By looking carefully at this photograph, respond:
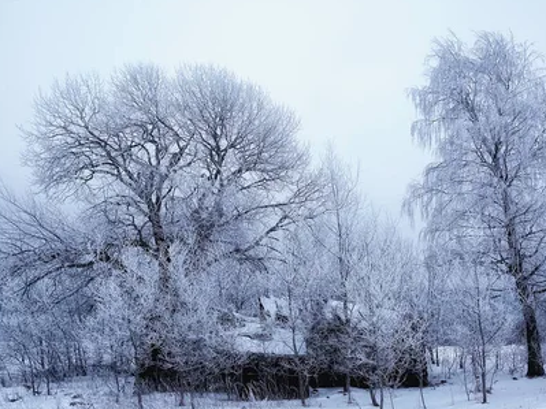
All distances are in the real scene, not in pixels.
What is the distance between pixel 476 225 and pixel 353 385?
9.15 metres

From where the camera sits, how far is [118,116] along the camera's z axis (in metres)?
17.2

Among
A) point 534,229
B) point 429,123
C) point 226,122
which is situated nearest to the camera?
point 534,229

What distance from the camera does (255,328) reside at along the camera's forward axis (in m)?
16.6

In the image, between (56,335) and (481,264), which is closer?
(481,264)

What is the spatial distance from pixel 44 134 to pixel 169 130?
4.75m

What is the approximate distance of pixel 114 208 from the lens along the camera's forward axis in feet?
55.0

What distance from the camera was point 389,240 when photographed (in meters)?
16.7

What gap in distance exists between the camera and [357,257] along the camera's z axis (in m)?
15.3

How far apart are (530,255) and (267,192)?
1020 centimetres

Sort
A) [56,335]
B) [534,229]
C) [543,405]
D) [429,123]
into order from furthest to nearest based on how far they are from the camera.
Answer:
[56,335] > [429,123] > [534,229] > [543,405]

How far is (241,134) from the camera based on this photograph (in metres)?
18.2

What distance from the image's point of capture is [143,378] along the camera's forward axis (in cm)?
1678

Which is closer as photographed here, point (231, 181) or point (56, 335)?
point (231, 181)

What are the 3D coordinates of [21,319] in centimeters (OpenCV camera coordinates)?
(-1182, 541, 1993)

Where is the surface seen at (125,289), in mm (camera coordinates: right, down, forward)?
(-5067, 2919, 14499)

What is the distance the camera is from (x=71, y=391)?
16.0 meters

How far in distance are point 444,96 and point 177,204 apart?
35.9ft

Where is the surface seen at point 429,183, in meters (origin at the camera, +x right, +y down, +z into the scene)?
(5.59, -0.73, 14.95)

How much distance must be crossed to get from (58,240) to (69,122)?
183 inches

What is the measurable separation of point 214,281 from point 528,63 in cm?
1332

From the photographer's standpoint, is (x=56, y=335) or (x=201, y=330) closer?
(x=201, y=330)

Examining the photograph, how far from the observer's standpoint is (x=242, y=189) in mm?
17824
